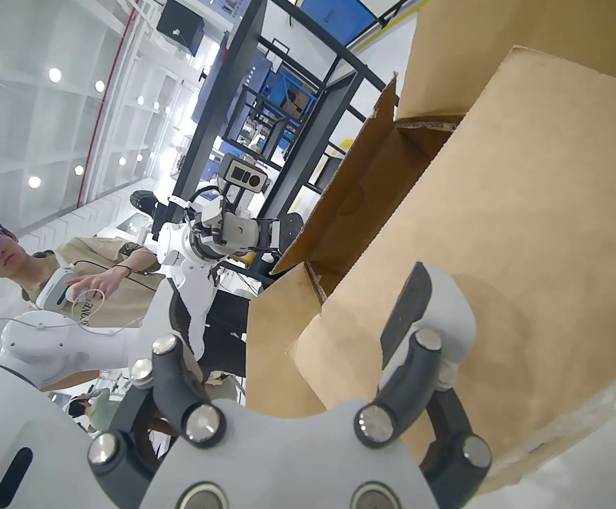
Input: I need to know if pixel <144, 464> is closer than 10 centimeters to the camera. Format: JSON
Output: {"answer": true}
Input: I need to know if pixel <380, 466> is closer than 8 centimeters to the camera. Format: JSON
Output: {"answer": true}
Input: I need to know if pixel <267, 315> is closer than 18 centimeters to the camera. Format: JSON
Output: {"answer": false}
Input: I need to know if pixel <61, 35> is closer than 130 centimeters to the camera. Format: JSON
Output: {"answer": false}
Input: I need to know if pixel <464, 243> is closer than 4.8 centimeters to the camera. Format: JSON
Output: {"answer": false}
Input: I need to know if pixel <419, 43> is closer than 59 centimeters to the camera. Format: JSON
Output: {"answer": true}
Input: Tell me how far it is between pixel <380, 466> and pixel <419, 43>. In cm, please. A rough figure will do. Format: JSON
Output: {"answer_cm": 36}
